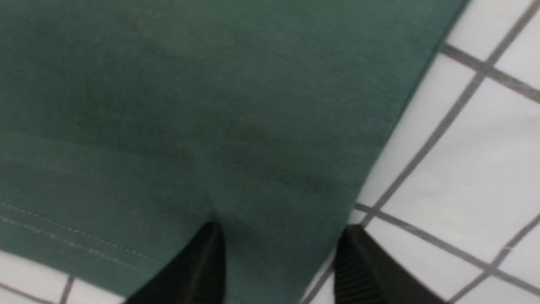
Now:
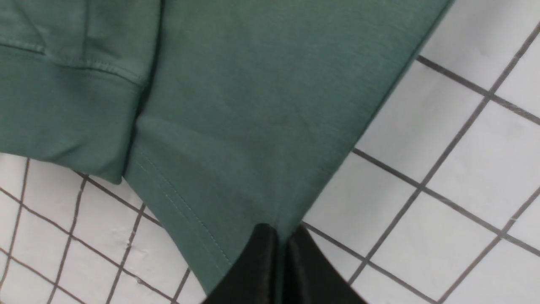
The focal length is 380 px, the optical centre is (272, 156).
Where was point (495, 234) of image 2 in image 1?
[481, 270]
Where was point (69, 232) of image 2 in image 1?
out of view
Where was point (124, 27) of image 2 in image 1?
out of view
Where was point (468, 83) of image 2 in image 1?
[452, 46]
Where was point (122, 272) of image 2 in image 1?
out of view
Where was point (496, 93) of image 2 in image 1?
[498, 61]
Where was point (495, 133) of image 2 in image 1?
[491, 129]
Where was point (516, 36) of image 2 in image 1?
out of view
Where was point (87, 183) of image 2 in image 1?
out of view
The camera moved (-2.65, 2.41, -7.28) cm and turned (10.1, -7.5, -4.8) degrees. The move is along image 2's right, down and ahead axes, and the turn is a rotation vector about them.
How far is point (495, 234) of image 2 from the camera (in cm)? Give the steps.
In image 1: (481, 270)
Lens distortion: small
Without the rotation = (481, 270) rotated by (-10.1, 7.5, 4.8) degrees = (557, 386)
Disparity in y = 386 - 234 = 152 px
Pixels from centre = 386 - 156 = 230 px
Depth = (focal length * move down - pixels from centre * move ahead) / disparity = (380 * 2.41 - 230 * (-7.28)) / 152 = (915.8 - (-1674.4)) / 152 = 2590.2 / 152 = 17.0 cm
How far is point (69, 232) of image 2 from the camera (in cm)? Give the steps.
In image 1: out of view, so can't triangulate
Estimated depth ~ 24.7 cm
